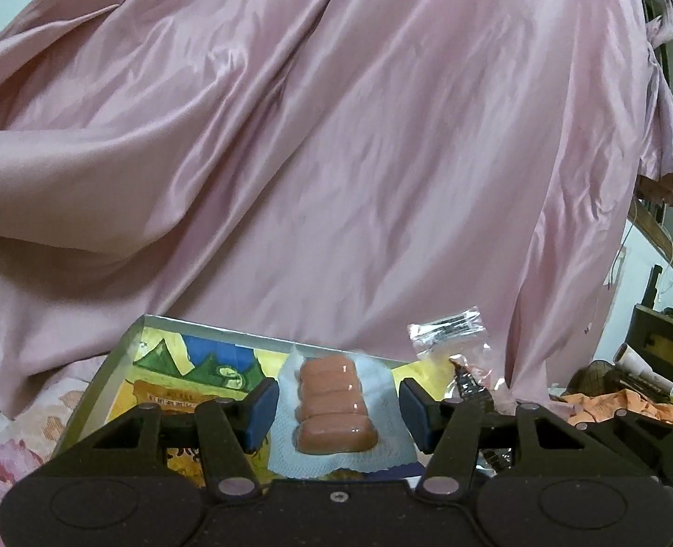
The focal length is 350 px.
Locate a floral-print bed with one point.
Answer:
[18,452]

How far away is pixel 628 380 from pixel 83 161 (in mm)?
1066

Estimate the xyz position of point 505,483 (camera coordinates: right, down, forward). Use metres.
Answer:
(0.033, 0.039, 0.052)

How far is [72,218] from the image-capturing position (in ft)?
0.585

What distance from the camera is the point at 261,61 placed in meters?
0.299

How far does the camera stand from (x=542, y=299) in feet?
1.901

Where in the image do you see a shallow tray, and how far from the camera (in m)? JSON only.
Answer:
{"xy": [98, 386], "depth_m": 0.170}

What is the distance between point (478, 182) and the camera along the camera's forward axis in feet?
1.425

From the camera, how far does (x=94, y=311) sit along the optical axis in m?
0.252

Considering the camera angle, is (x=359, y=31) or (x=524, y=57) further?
(x=524, y=57)

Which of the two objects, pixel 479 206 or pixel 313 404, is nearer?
pixel 313 404

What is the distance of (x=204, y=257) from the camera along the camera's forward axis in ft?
0.996

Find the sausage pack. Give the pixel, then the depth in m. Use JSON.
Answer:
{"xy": [336, 412], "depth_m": 0.134}

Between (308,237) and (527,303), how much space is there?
447mm

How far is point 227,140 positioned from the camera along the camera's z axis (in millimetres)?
285

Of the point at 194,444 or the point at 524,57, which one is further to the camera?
the point at 524,57

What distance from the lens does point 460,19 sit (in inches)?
16.70

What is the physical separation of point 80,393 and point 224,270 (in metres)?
0.232

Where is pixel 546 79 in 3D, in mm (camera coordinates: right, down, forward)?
(327, -316, 414)

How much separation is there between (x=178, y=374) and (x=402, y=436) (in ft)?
0.717
